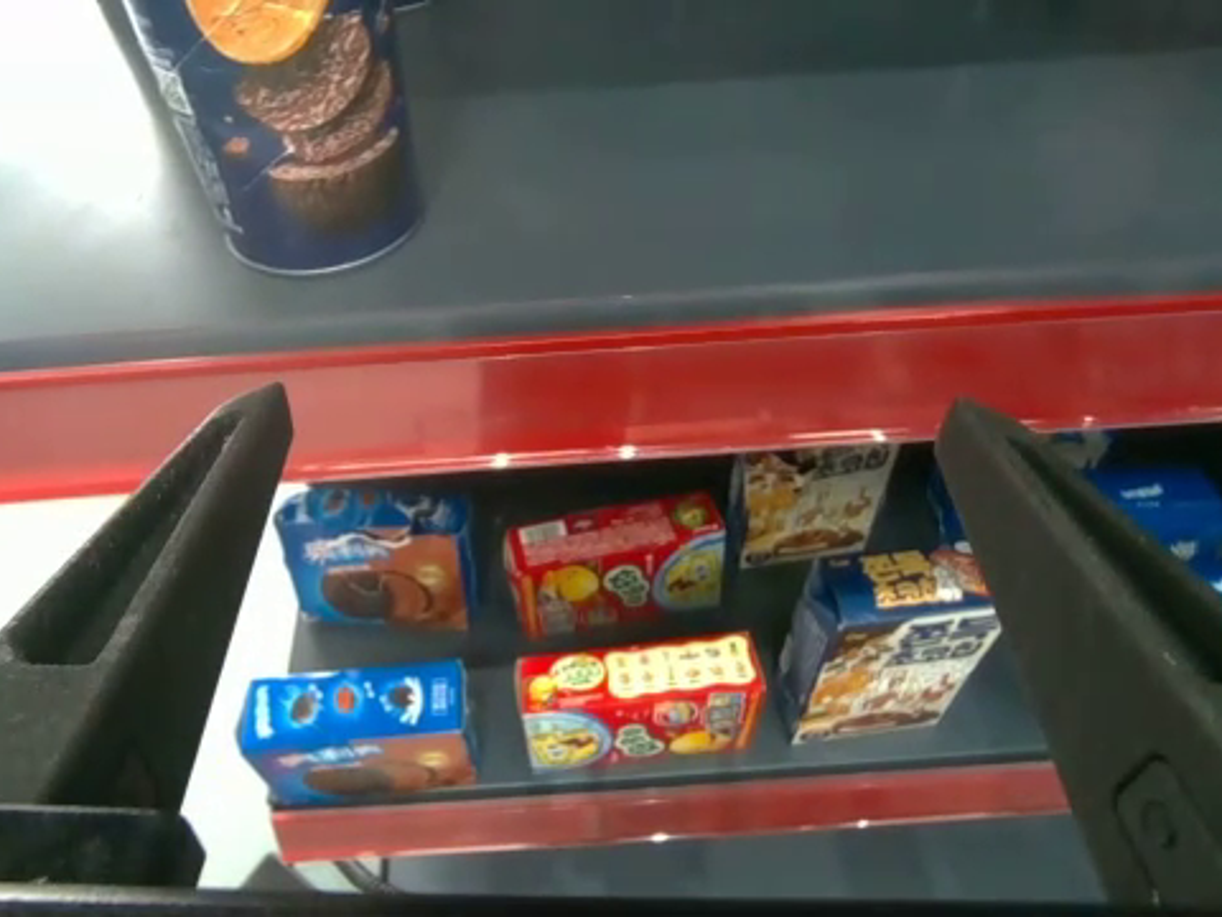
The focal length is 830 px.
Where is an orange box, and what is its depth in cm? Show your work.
Position in the image: (645, 701)
Opposite edges: (523, 715), (766, 688)
Apparent size = sqrt((766 - 523)^2 + (715 - 688)^2) = 244 px
True size ≈ 14.8 cm
Distance from the camera = focal length * true size / apparent size = 830 * 14.8 / 244 = 50.3 cm
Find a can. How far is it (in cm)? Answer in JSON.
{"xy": [273, 67], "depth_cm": 20.5}
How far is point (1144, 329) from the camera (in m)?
0.240
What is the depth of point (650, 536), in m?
0.562
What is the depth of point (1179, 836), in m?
0.077
